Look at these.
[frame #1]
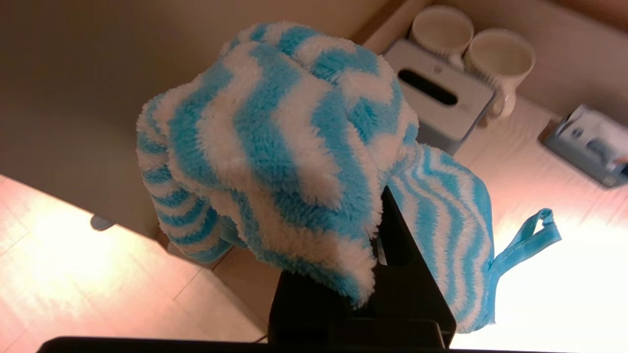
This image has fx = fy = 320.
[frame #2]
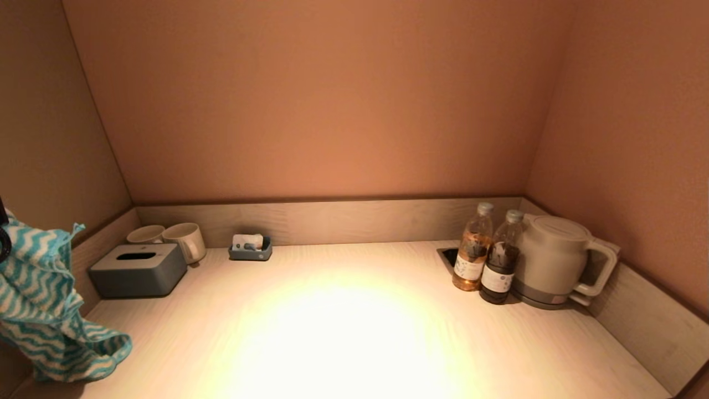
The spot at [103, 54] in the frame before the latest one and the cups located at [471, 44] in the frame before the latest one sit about 45.1 cm from each other.
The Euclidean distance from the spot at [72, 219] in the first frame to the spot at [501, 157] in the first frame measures 161.0 cm.
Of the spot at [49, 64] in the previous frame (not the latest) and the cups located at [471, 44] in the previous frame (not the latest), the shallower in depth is the spot at [49, 64] in the previous frame (not the latest).
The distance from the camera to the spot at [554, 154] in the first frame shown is 48.5 cm.
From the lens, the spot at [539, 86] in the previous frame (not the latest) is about 49.0 cm away.
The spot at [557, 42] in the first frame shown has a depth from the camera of 42.7 cm.
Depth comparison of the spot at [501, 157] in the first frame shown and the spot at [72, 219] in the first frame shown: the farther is the spot at [72, 219] in the first frame shown.
